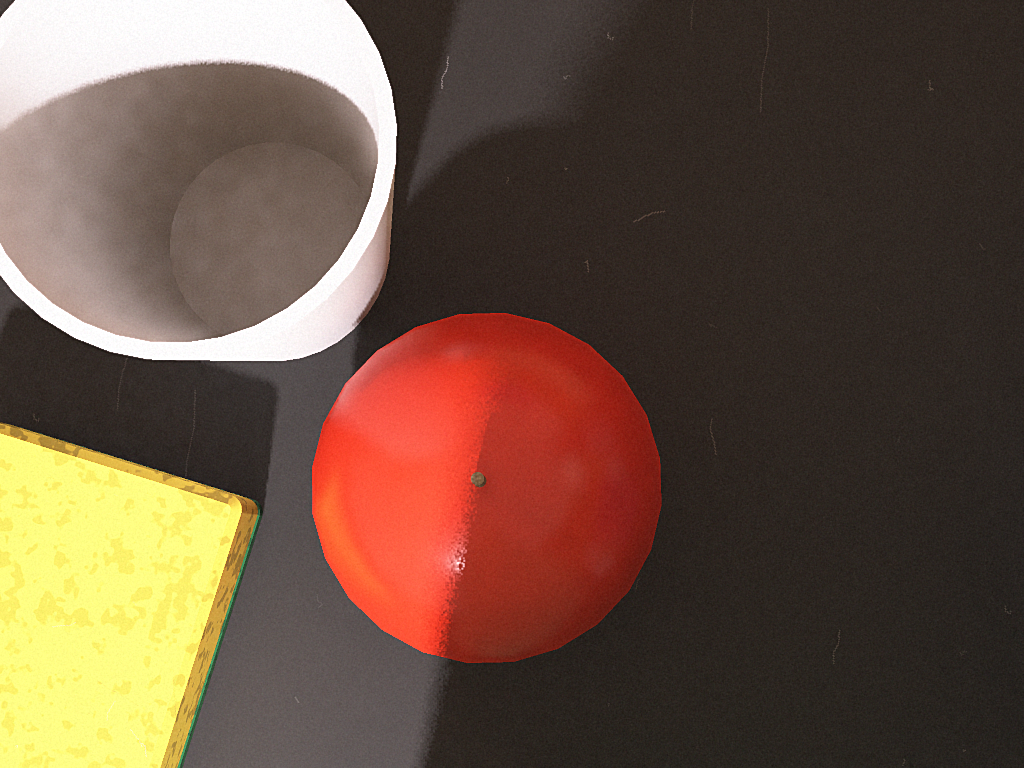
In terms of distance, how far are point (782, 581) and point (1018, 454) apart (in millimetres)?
61

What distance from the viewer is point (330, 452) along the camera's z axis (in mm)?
381

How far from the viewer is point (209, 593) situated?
1.313 ft

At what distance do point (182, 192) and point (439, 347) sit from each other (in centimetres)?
9.1

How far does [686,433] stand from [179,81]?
0.138 metres

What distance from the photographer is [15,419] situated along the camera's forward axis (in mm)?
436

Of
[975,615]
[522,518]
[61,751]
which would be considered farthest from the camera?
[975,615]

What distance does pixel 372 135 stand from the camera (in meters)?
0.359

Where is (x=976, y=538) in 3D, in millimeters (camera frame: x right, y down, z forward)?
(106, 35, 427)

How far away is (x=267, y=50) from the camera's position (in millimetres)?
377

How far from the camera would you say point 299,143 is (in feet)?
1.424

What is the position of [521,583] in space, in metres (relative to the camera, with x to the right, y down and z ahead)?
(0.002, 0.039, 0.367)

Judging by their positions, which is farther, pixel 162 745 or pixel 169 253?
pixel 169 253

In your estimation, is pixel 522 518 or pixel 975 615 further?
pixel 975 615

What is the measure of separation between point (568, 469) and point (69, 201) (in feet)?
0.367

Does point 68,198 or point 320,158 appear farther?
point 320,158

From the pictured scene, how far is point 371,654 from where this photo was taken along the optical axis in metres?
0.428

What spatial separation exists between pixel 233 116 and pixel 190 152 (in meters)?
0.014

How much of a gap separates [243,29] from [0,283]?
0.354 ft

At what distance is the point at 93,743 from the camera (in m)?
0.397

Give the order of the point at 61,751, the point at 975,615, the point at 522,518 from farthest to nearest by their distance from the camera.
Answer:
1. the point at 975,615
2. the point at 61,751
3. the point at 522,518

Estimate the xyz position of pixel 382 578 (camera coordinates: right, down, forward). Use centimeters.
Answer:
(-2.6, 3.9, 37.2)

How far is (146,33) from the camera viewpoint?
1.191ft
